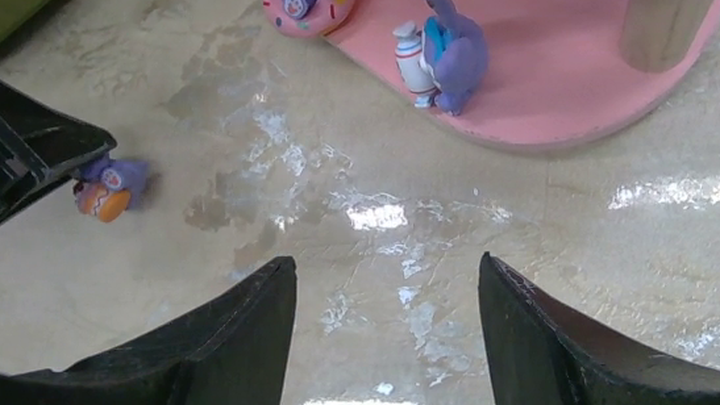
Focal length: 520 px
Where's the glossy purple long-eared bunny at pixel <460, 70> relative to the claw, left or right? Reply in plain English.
In this image, the glossy purple long-eared bunny at pixel <460, 70> sits on the gripper's right.
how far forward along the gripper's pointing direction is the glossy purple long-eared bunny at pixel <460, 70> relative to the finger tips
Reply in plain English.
To be level with the glossy purple long-eared bunny at pixel <460, 70>, the gripper must still advance 88 millimetres.
